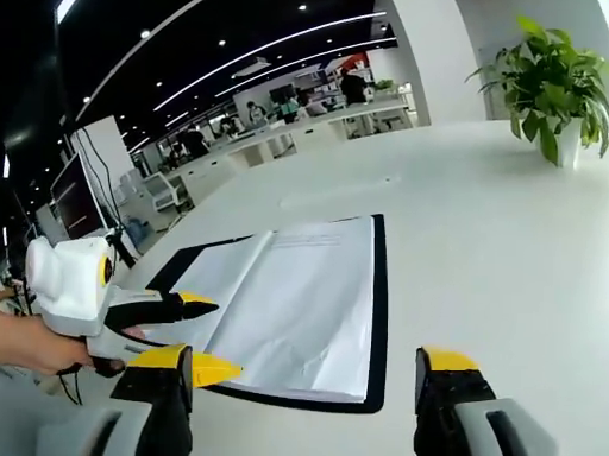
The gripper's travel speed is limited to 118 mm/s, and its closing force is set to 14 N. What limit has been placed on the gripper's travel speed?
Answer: 118 mm/s
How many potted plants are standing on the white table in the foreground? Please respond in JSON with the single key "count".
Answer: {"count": 1}
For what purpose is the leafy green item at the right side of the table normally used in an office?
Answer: It is normally used to decorate and freshen the room.
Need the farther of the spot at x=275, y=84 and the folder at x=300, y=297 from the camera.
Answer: The spot at x=275, y=84.
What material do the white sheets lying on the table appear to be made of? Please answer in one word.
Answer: Paper
